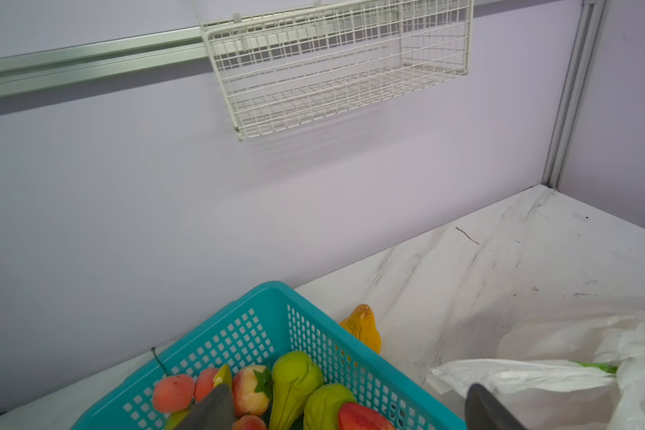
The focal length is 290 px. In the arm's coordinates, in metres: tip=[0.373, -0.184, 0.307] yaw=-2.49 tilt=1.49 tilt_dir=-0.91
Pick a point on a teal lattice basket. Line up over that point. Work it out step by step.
Teal lattice basket: at (272, 322)
Going straight down, the gripper lands: below the picture
Error right in the picture ≈ -0.137 m
Error up in the picture ≈ 0.253 m
Picture right, in the arm's axes = (cos(yaw), sin(yaw)) = (cos(-2.49), sin(-2.49)) = (-0.795, -0.606)
Picture up, in the arm's axes = (-sin(yaw), cos(yaw)) = (0.606, -0.795)
Move = error right × picture right + error up × picture up = -0.137 × (-0.795, -0.606) + 0.253 × (0.606, -0.795) = (0.262, -0.118) m
New position = tip + move = (0.373, -0.184) + (0.262, -0.118) = (0.635, -0.302) m
Distance to move = √(0.262² + (-0.118)²) = 0.287 m
Lined up before moving (within 0.02 m)? 0.287 ≥ 0.02, so no
